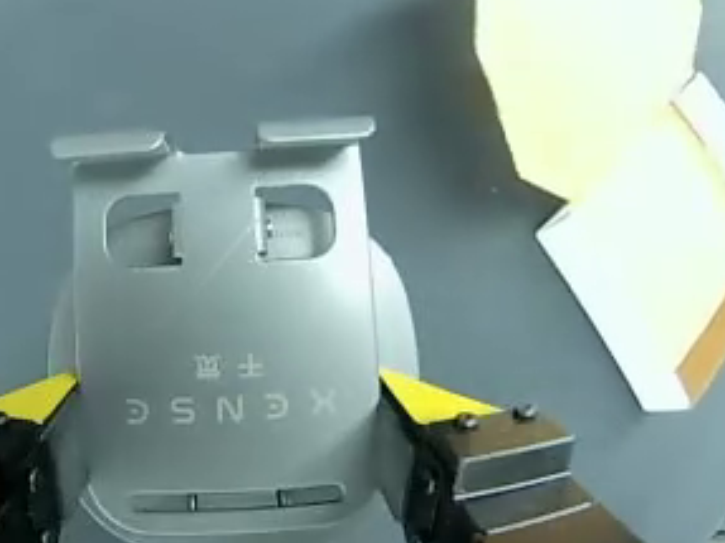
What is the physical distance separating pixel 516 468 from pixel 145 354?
0.244 ft

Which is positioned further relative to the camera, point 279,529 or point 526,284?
point 526,284

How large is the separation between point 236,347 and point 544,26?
0.229 metres

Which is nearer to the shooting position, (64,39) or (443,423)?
(443,423)

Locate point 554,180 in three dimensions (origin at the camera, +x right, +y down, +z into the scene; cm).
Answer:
(10.3, -4.4, 26.6)

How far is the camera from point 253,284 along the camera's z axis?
10.8cm

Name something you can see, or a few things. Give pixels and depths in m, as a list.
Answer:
- metal phone stand [213,299]: 0.106 m

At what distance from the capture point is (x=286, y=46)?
12.25 inches

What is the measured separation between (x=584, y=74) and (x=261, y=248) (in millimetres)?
230

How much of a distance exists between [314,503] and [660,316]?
12.01 inches

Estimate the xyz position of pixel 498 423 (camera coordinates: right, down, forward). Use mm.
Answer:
(25, 27, 91)

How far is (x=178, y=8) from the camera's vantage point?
30.3cm

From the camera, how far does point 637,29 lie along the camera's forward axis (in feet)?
0.910

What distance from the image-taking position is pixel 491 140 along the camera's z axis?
12.75 inches

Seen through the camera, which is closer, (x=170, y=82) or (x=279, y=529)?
(x=279, y=529)

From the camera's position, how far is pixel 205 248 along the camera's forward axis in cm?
10.6

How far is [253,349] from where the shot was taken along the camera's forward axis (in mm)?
107

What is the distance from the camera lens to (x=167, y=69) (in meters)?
0.293
